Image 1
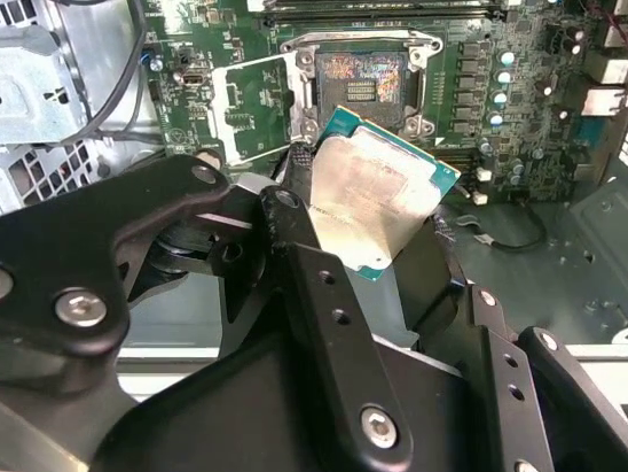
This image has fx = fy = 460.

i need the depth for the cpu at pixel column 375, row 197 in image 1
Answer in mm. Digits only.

140

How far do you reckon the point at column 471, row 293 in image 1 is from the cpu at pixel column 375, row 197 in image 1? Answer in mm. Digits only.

43

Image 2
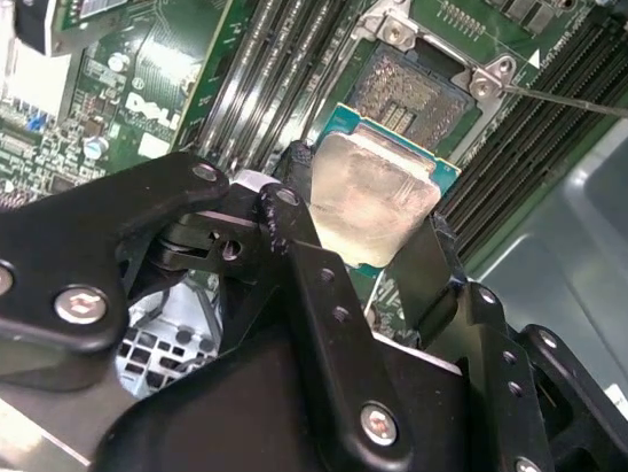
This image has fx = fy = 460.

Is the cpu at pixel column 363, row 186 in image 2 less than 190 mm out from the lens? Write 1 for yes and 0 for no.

1

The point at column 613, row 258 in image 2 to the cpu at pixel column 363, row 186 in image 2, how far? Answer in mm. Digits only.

118

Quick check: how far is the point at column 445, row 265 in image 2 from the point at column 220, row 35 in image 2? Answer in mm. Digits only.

114

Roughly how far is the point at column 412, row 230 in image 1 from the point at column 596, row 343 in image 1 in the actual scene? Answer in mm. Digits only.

150

